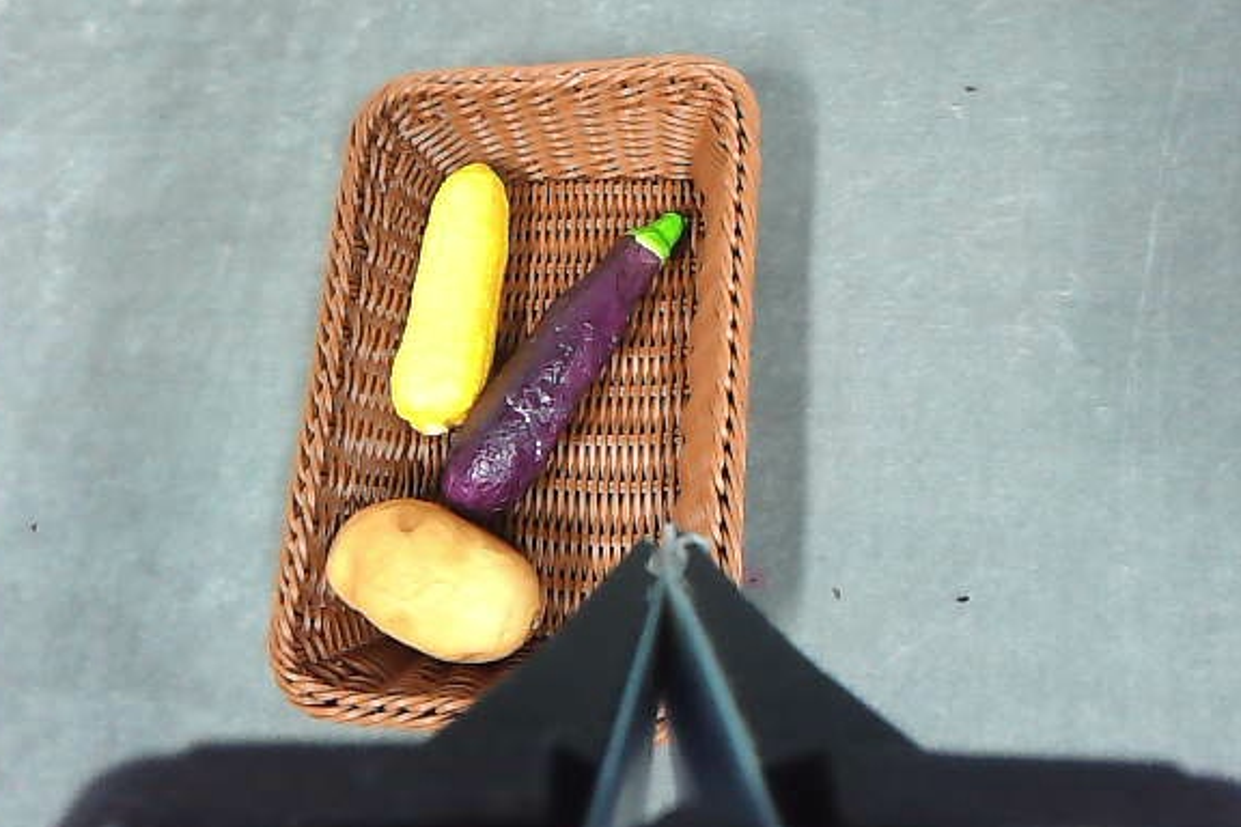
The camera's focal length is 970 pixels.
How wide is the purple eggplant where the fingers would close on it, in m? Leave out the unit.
0.034
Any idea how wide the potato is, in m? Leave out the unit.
0.052
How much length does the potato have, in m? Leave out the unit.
0.089
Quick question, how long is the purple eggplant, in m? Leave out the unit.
0.148
